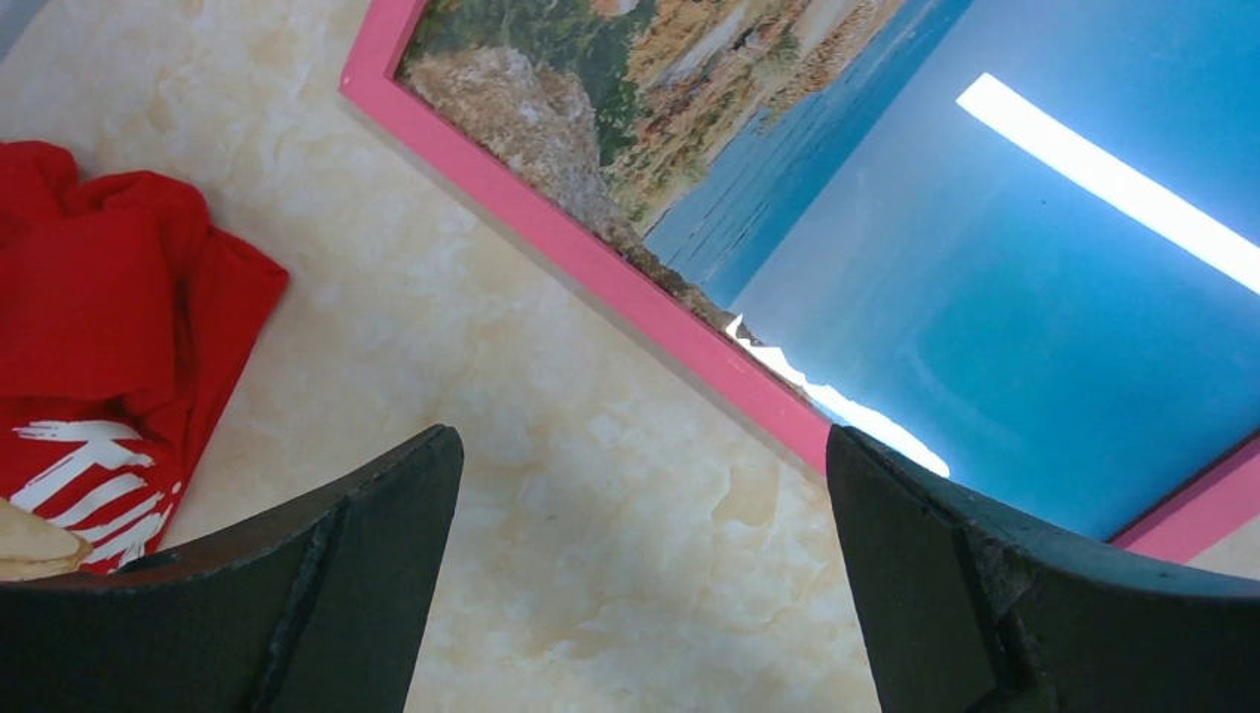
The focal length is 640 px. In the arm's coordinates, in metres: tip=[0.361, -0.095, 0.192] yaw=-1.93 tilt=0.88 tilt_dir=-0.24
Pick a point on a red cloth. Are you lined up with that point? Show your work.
Red cloth: at (137, 293)
Going straight down, the gripper lands at: (688, 395)
Offset right in the picture ~ -0.235 m
Offset up in the picture ~ 0.046 m
Picture right, in the arm's axes = (cos(yaw), sin(yaw)) = (cos(-1.93), sin(-1.93)) = (-0.352, -0.936)
Picture up, in the arm's axes = (-sin(yaw), cos(yaw)) = (0.936, -0.352)
Move = offset right * picture right + offset up * picture up = -0.235 * (-0.352, -0.936) + 0.046 * (0.936, -0.352) = (0.126, 0.204) m
New position = tip + move = (0.361, -0.095) + (0.126, 0.204) = (0.487, 0.109) m
Length of the move = sqrt(0.126**2 + 0.204**2) = 0.240 m
Lined up (within 0.02 m)? 0.240 >= 0.02, so no
